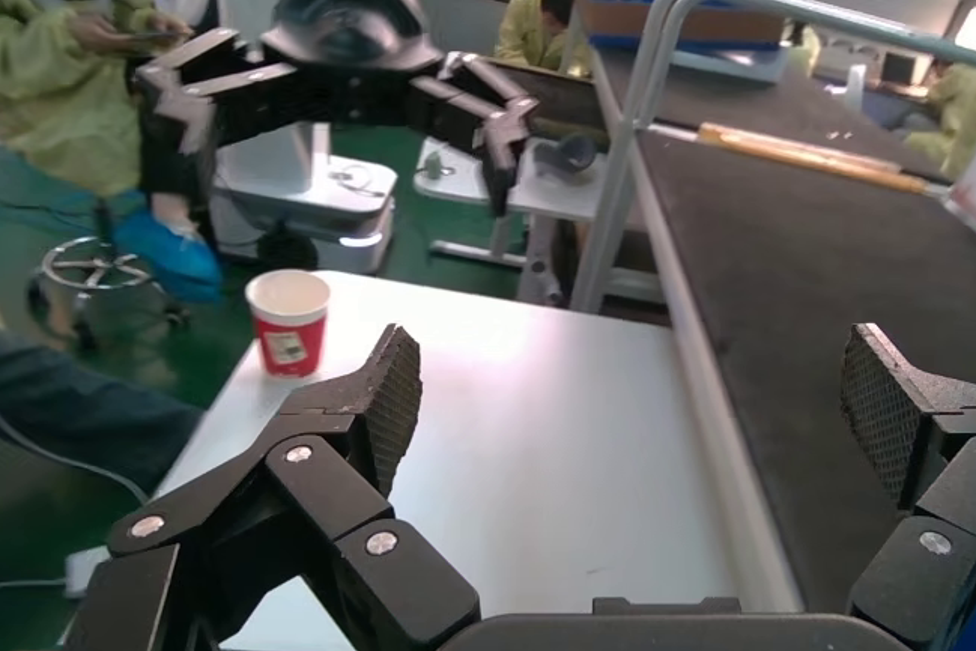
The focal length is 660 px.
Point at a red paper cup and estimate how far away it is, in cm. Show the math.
Position in the image: (286, 293)
Edges: (287, 271), (287, 376)
Span in pixels = 376 - 271 = 105 px
True span ~ 11.6 cm
Distance = focal length * true span / span in pixels = 660 * 11.6 / 105 = 72.9 cm
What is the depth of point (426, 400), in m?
0.746
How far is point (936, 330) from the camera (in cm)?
67.6
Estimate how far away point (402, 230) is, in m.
2.541
